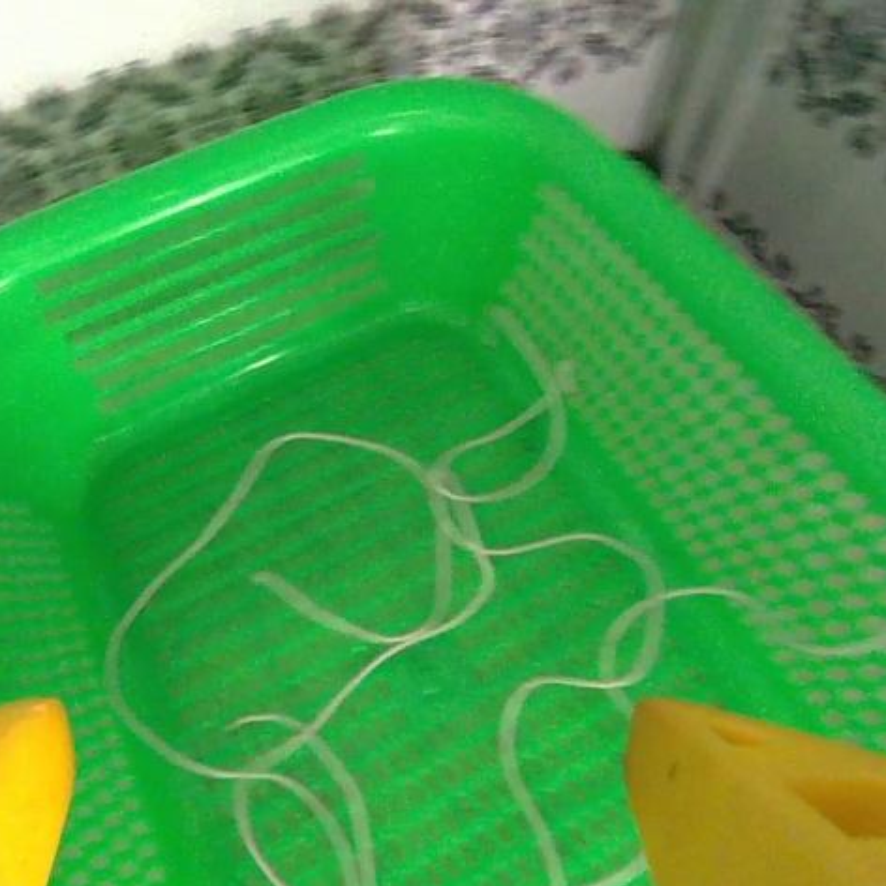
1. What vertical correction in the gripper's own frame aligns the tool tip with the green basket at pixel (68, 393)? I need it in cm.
2.9 down
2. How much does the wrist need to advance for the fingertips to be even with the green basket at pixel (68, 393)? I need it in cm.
20.1
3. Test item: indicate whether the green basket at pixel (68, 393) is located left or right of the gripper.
left
